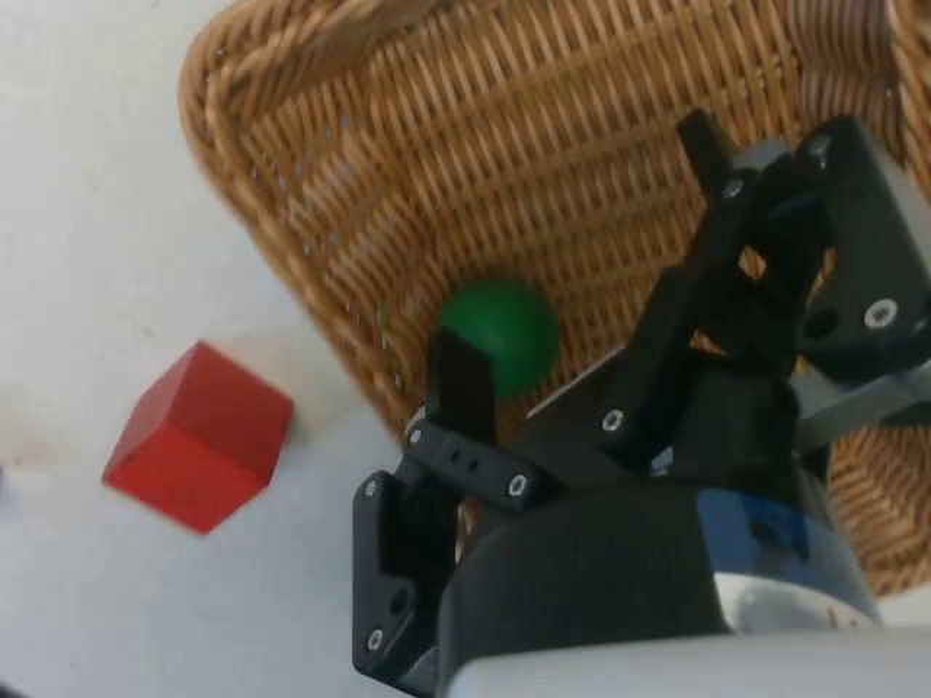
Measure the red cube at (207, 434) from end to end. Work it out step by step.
Actual span ≈ 6.8 cm
Edges: (165, 516), (242, 367)
Span in the image = √((242 − 165)² + (516 − 367)²) = 168 px
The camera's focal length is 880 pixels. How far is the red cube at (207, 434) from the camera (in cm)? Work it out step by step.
Depth = focal length × actual span ÷ span in the image = 880 × 6.8 ÷ 168 = 35.6 cm
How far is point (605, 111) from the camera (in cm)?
27.7
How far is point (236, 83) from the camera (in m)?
0.230
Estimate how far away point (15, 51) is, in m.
0.289
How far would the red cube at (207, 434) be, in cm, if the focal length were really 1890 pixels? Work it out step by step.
Depth = focal length × actual span ÷ span in the image = 1890 × 6.8 ÷ 168 = 76.5 cm
